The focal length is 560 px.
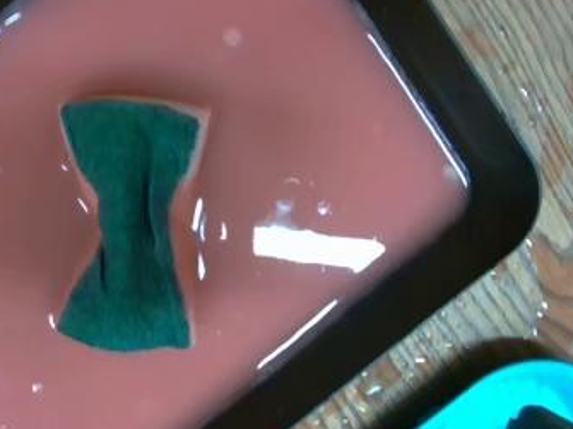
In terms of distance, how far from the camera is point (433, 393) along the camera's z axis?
0.853 feet

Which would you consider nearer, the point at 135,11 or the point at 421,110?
the point at 135,11

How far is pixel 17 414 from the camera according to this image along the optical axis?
0.215 meters

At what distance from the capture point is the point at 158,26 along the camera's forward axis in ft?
0.673

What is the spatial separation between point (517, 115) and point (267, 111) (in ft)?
0.361

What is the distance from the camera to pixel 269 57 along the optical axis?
216mm

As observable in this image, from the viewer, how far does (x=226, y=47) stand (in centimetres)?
21.2

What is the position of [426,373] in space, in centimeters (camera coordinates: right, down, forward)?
(6.3, 7.3, 25.8)

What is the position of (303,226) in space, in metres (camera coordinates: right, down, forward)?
(0.006, 0.005, 0.228)

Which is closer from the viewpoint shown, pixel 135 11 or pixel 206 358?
pixel 135 11

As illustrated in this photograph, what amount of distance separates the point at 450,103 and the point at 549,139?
0.212 feet

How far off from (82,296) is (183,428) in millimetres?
78

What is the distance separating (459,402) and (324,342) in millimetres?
75

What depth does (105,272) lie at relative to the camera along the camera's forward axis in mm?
191

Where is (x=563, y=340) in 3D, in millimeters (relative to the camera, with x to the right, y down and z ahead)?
(129, 60, 270)

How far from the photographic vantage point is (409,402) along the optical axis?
258 millimetres

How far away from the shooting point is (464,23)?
0.237 meters

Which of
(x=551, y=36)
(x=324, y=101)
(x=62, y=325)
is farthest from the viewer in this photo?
(x=551, y=36)

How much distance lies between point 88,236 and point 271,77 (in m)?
0.094

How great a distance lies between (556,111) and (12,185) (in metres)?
0.228

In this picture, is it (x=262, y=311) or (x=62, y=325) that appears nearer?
(x=62, y=325)

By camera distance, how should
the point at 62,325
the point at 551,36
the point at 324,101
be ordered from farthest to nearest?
the point at 551,36 > the point at 324,101 > the point at 62,325

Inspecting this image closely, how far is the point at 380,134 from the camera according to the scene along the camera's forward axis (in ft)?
0.751
